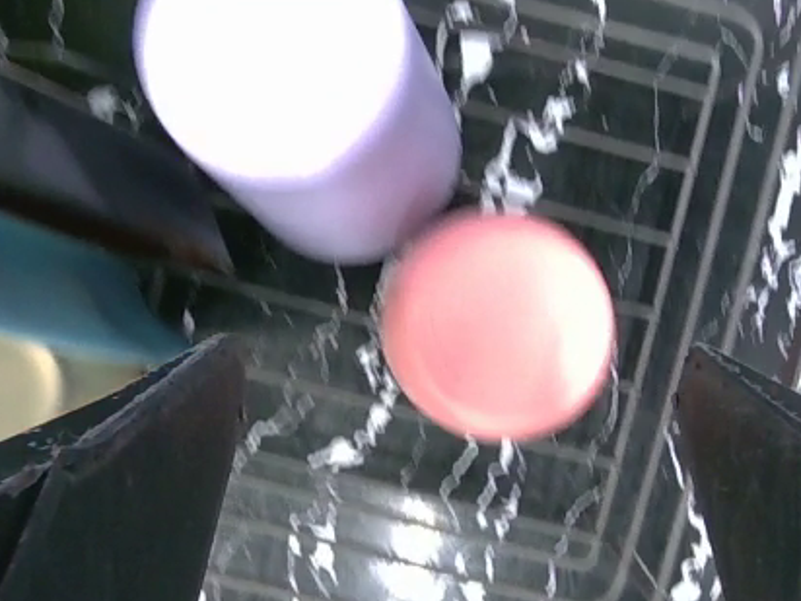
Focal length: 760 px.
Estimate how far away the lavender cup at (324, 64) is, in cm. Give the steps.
Actual size ≈ 5.8 cm
Opposite edges: (197, 164), (403, 4)
Size in pixels = √((403 − 197)² + (164 − 4)²) = 261 px
Distance from the camera = focal length × actual size ÷ size in pixels = 760 × 5.8 ÷ 261 = 16.9 cm
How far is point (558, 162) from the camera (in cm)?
32.2
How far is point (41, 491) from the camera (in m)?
0.08
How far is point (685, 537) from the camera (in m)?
0.32
